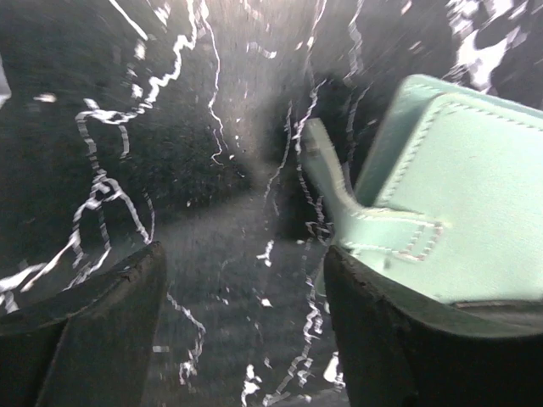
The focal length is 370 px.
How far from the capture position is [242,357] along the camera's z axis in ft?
0.753

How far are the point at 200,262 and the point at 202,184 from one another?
44mm

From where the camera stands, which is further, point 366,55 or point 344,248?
point 366,55

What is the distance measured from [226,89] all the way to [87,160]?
0.064 metres

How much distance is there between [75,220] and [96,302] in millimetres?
84

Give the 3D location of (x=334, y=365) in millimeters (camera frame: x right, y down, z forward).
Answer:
(46, 119, 270)

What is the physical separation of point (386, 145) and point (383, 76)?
0.199ft

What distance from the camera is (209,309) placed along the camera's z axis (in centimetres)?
20.2

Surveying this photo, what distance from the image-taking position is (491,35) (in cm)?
19.0

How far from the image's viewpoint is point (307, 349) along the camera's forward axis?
0.819 feet

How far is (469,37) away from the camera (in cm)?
18.6

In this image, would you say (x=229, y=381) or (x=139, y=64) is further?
(x=229, y=381)

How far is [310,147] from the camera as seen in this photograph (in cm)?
17.2

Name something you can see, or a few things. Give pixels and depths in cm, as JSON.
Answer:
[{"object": "holder", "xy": [482, 195], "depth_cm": 13.0}]

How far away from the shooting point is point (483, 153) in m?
0.123

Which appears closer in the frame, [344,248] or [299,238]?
[344,248]

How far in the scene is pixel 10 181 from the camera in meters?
0.137

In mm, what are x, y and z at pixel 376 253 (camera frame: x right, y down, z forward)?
(40, 19, 144)
